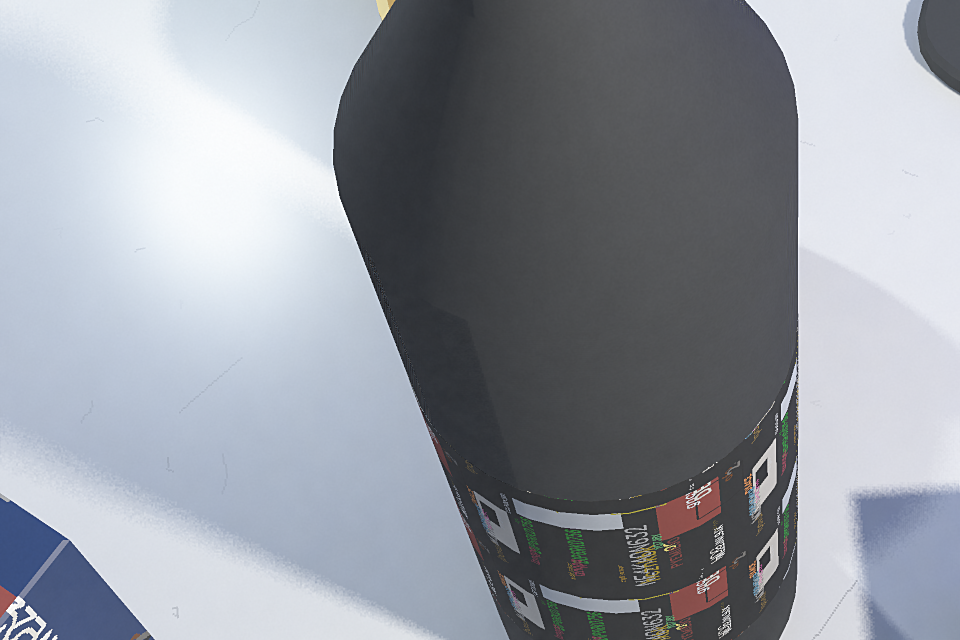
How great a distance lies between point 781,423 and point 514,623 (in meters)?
0.123

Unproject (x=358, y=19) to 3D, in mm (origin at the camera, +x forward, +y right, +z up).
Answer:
(687, -42, 103)

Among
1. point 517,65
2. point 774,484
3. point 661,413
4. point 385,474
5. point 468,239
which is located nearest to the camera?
point 517,65

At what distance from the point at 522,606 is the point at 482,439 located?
109 mm

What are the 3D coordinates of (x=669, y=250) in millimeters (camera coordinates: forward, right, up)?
(350, 33, 12)

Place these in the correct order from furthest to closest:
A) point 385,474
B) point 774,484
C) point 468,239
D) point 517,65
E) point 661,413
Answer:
point 385,474 > point 774,484 > point 661,413 > point 468,239 > point 517,65

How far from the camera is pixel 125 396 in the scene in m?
0.630

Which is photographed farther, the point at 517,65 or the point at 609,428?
the point at 609,428

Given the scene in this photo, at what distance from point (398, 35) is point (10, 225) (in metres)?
0.351

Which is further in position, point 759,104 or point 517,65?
point 759,104

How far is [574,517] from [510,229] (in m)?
0.106

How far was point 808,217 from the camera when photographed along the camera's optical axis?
62.6cm

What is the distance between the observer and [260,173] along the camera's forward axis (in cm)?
66.3

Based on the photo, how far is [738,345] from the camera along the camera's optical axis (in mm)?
387

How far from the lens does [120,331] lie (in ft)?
2.105

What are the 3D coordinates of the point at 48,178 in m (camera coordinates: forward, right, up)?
(0.674, -0.146, 0.048)

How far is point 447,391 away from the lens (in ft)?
1.312

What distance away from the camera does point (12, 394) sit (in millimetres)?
636

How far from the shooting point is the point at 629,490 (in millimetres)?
419

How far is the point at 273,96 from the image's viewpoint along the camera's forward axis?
677mm

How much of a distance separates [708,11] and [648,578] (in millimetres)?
163

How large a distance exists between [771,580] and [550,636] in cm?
5.9

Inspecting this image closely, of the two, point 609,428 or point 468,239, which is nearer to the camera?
point 468,239
